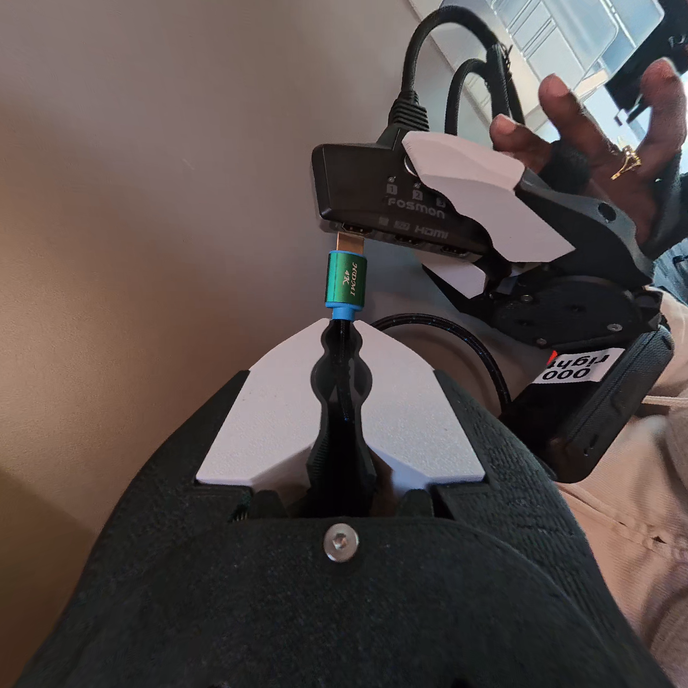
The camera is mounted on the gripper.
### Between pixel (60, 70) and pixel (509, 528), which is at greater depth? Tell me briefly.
That's pixel (60, 70).

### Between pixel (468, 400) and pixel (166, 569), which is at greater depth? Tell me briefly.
That's pixel (468, 400).

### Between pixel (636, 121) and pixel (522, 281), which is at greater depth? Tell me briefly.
That's pixel (636, 121).

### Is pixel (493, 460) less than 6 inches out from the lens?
yes

